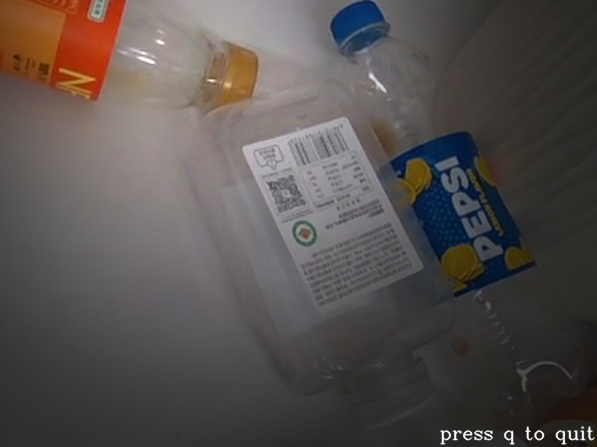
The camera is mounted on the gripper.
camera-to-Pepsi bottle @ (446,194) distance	31 cm
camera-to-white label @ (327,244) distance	29 cm
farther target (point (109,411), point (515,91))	point (515,91)
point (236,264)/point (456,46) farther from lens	point (456,46)
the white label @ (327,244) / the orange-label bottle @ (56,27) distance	15 cm
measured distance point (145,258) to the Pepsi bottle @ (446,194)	15 cm
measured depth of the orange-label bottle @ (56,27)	27 cm
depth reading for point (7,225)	28 cm
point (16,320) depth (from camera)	27 cm
